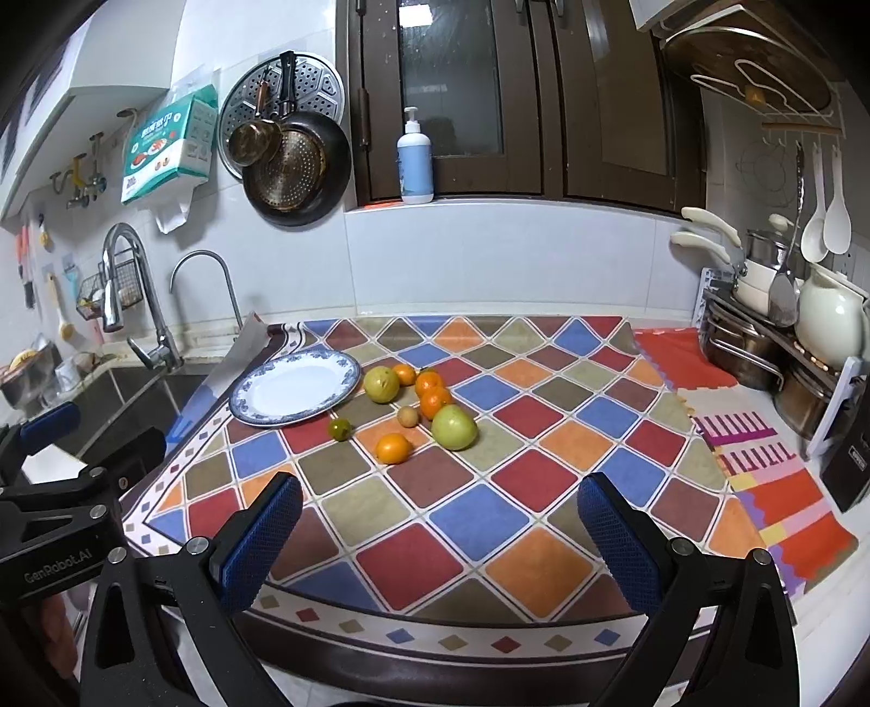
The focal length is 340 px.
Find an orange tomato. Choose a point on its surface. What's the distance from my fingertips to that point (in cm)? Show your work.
Where the fingertips would meet: pixel (442, 466), depth ≈ 12.9 cm
Orange tomato: pixel (394, 447), depth ≈ 35.0 cm
Ahead = object depth - fingertip depth = 35.0 - 12.9 = 22.1 cm
Right of the fingertips ≈ -4.9 cm
Down from the fingertips ≈ 4.2 cm
Distance = √(ahead² + right² + down²) = √(22.1² + (-4.9)² + 4.2²) = 23.0 cm
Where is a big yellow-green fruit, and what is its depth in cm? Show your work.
Position in the image: (381, 381)
Edges: (370, 369), (393, 399)
Size in pixels = √((393 - 370)² + (399 - 369)²) = 38 px
True size ≈ 5.0 cm
Distance from the camera = focal length × true size / size in pixels = 340 × 5.0 / 38 = 44.7 cm
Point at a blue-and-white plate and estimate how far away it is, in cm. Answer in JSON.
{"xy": [291, 389], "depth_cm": 49.8}
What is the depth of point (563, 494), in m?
0.305
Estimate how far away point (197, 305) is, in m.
0.667
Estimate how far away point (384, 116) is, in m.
0.506
